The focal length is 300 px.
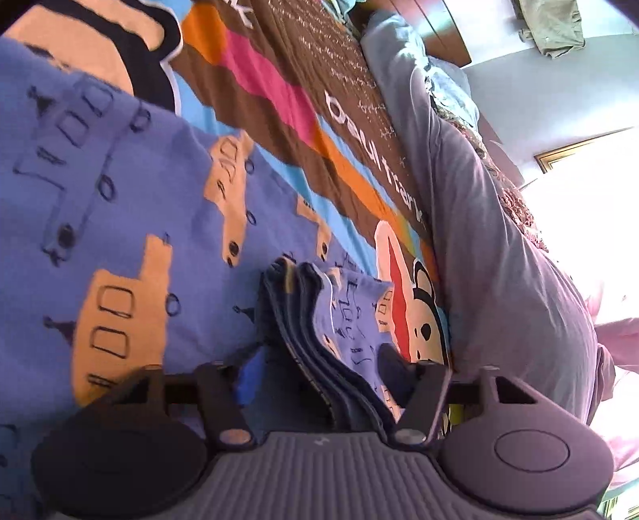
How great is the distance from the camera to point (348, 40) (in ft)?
2.783

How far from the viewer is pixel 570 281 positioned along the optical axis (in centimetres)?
57.5

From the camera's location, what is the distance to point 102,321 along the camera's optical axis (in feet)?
0.295

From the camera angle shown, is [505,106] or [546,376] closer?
[546,376]

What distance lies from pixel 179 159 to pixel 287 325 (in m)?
0.102

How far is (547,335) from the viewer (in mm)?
446

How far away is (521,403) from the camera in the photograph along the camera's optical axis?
7.0 cm

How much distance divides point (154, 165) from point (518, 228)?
807mm

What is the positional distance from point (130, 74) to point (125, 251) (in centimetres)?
11.6

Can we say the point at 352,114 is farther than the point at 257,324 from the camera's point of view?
Yes

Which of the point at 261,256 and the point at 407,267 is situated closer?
the point at 261,256

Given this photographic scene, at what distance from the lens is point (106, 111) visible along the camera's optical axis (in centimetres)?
9.1

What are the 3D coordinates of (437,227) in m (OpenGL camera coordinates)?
(0.295, 0.085, -0.704)

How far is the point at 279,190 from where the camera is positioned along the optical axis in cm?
22.2

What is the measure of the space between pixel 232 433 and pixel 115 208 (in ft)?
0.330

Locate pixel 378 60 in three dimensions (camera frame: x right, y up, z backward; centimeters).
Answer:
(21.5, 74.3, -91.0)

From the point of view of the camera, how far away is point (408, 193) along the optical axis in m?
0.667

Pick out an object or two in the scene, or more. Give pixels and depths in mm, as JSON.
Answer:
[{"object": "patterned bedspread", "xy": [279, 91], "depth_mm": 299}, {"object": "grey-lilac duvet", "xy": [500, 256], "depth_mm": 561}]
